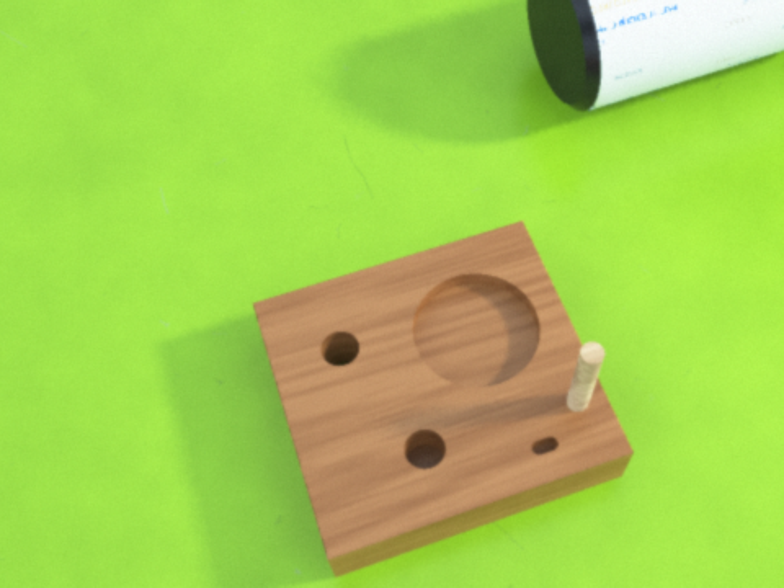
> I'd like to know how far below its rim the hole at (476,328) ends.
~0.3 inches
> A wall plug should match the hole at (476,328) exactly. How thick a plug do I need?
~1.8 inches
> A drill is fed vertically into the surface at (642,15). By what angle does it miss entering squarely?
~44°
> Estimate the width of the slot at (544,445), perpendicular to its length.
~0.2 inches
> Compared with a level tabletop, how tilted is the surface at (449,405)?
~0°
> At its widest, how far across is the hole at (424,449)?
~0.5 inches
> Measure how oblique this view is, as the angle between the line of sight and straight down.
~29°
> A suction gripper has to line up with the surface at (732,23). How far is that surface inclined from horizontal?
~67°
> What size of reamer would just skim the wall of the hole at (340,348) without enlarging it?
~0.5 inches
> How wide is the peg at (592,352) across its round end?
~0.3 inches
